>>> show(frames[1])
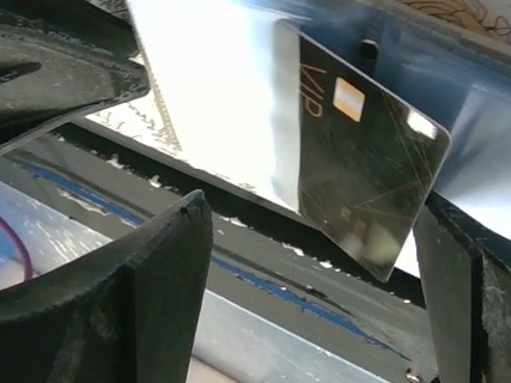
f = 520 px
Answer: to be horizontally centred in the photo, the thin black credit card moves left.
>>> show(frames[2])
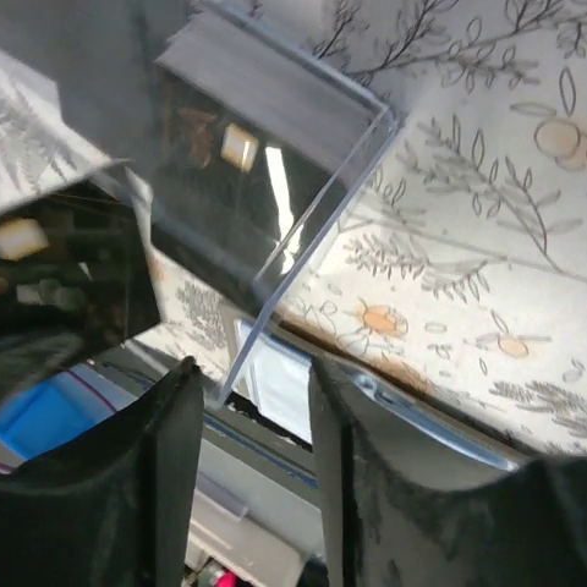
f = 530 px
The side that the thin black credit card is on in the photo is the left.
